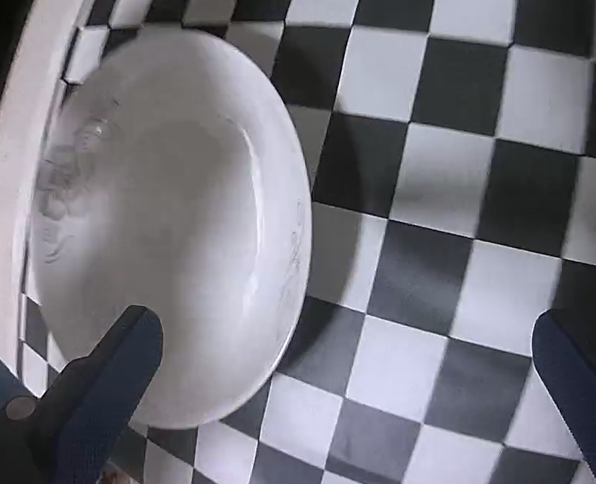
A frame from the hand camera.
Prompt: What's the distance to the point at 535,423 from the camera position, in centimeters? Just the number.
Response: 18.1

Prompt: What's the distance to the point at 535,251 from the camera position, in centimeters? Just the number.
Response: 18.2

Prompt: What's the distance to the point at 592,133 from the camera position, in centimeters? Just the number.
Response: 16.8

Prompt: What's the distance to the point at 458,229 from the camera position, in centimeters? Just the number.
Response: 19.7

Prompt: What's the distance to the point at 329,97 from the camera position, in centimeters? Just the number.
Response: 22.2

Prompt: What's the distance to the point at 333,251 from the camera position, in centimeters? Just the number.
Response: 22.3

